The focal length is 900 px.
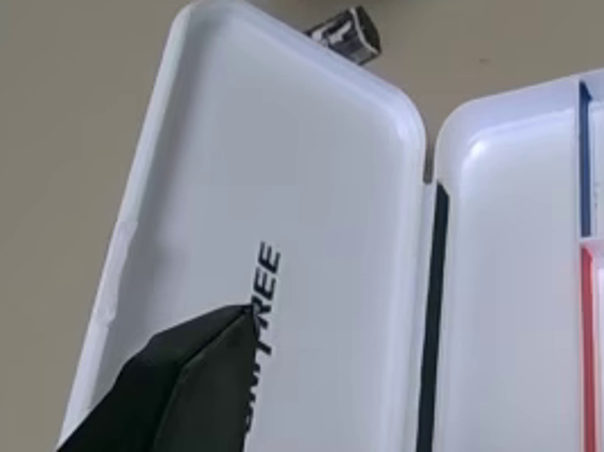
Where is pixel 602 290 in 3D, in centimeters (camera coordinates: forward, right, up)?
(24.1, 8.4, -1.8)

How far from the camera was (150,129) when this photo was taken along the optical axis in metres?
0.24

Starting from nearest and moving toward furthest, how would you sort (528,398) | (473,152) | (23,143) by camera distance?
(528,398) < (473,152) < (23,143)

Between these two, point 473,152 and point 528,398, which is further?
point 473,152

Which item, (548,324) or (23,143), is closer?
(548,324)

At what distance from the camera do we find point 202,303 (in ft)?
0.76

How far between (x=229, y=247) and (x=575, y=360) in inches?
3.83

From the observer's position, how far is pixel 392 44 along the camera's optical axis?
0.35m

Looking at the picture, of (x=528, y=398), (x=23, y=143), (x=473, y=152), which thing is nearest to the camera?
(x=528, y=398)

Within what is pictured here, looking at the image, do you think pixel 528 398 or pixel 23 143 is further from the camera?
pixel 23 143

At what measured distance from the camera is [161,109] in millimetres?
241

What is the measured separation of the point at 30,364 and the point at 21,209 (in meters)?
0.09

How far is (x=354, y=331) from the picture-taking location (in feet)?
0.83

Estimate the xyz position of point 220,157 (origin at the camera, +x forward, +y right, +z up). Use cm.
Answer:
(25.2, -2.1, 1.8)

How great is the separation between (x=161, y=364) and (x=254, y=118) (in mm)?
168

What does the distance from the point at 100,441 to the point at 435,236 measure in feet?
0.64

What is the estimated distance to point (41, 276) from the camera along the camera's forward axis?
381 millimetres

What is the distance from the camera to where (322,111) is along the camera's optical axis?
27.8cm

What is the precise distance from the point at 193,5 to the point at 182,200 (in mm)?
58

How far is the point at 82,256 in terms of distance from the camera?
374 mm

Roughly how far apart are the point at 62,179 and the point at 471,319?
0.22m

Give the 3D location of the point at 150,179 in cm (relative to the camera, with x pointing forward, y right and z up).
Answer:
(23.2, -3.7, 1.1)

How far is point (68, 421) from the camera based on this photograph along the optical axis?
0.20 m
